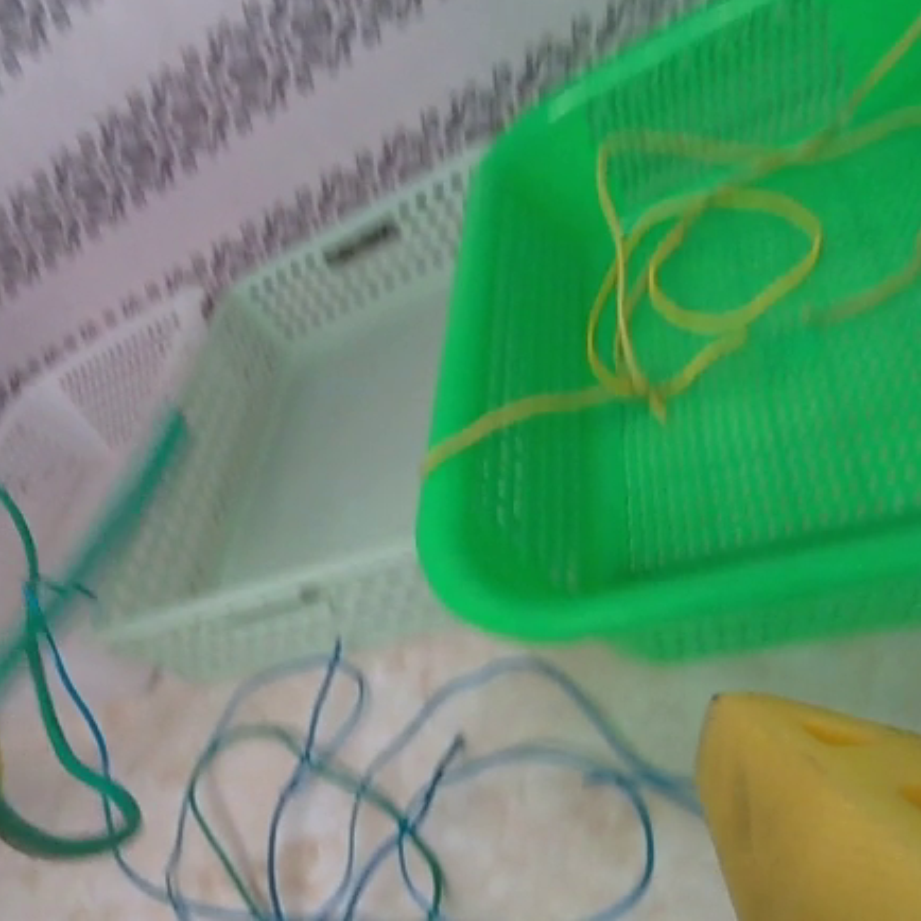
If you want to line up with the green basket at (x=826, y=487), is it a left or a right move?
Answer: right
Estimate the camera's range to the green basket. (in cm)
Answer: 33.6 cm
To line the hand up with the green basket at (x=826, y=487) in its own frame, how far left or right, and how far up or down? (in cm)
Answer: right by 19.6 cm and down by 9.8 cm
